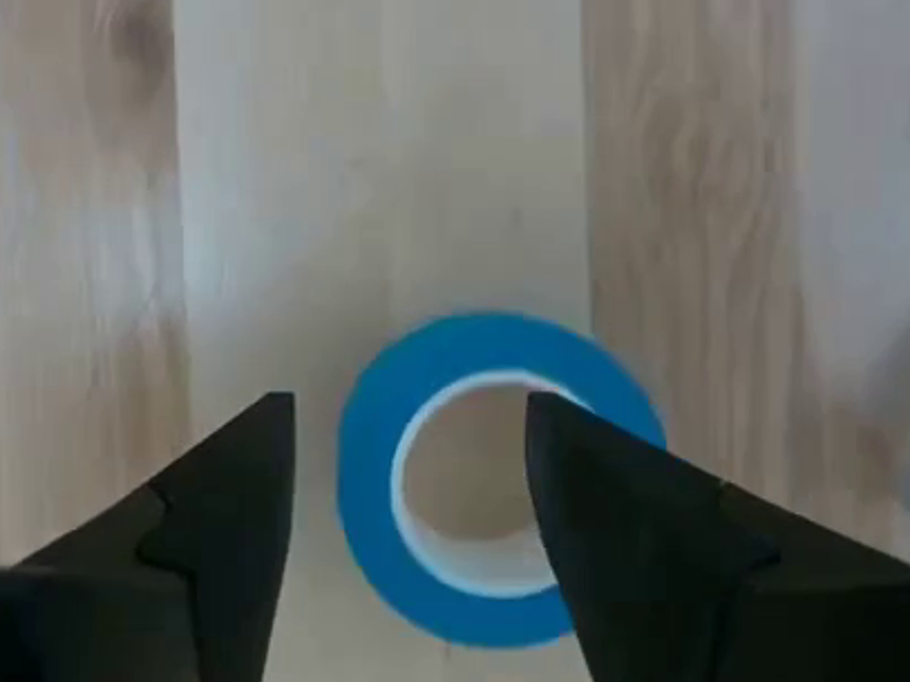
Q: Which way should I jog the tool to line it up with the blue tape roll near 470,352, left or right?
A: Right.
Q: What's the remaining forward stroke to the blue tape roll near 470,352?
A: 1 inch.
